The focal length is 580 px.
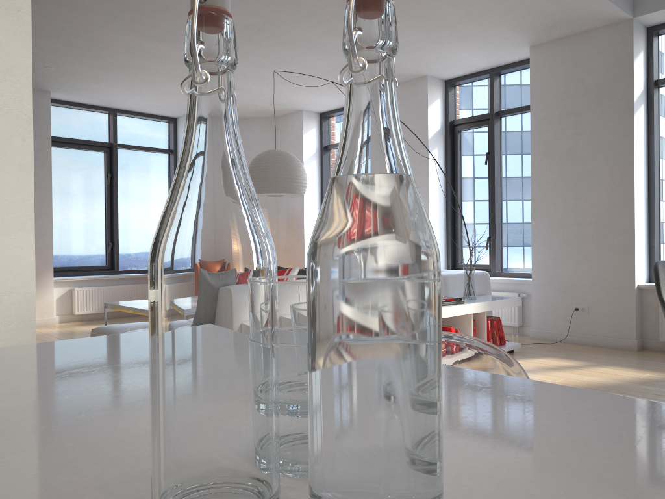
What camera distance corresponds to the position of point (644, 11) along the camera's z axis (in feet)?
16.8

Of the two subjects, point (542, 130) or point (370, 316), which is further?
point (542, 130)

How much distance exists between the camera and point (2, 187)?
1715mm

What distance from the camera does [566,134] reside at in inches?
222

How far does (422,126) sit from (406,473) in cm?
694

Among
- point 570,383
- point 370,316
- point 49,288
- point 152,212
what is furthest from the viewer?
point 152,212

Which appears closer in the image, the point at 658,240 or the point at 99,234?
the point at 658,240

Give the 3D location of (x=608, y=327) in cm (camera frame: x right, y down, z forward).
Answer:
(257, 73, 538)

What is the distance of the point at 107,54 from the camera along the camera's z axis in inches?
236

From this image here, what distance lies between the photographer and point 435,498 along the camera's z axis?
0.26 meters

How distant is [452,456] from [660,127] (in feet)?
19.8

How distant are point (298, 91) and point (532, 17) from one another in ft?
10.7

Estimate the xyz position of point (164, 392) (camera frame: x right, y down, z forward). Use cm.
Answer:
(-8, 7, 27)

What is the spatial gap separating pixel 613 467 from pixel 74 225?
338 inches

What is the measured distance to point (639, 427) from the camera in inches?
16.9

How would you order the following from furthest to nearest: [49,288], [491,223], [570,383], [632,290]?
[49,288] > [491,223] > [632,290] > [570,383]

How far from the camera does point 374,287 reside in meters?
0.25

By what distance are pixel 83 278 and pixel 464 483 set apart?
8160 millimetres

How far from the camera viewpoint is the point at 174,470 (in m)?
0.27

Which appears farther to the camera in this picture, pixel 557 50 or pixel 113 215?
pixel 113 215

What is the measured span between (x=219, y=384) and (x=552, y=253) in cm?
594

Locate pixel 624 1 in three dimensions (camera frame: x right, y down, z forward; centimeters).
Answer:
(255, -217, 504)

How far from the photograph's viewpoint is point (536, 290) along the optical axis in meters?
5.89
